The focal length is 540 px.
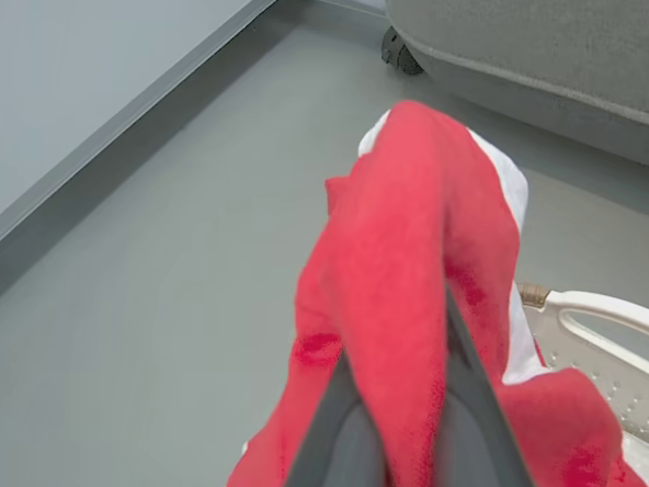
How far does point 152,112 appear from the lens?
2.246 feet

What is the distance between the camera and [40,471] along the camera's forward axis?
0.456 meters

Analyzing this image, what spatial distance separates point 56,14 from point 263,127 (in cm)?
22.0

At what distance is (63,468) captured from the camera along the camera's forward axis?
45.3 cm

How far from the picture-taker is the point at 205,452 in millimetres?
430

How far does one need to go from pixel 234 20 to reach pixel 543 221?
0.412 meters

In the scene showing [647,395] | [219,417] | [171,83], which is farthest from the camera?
[171,83]

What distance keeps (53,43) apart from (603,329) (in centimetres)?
50.0

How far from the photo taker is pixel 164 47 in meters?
0.577

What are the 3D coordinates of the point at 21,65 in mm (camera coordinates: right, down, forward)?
(-255, -151, 483)

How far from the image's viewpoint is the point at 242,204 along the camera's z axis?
0.565 metres

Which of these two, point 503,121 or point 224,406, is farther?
point 503,121

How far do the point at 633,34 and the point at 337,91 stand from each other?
0.358 metres

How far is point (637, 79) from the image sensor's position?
34.5cm

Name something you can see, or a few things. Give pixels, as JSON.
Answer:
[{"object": "fabric", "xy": [403, 230]}]

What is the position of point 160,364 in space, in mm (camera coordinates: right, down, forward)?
(-141, 106, 484)

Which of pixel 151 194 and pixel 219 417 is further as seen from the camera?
pixel 151 194

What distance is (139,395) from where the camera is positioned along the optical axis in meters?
0.473
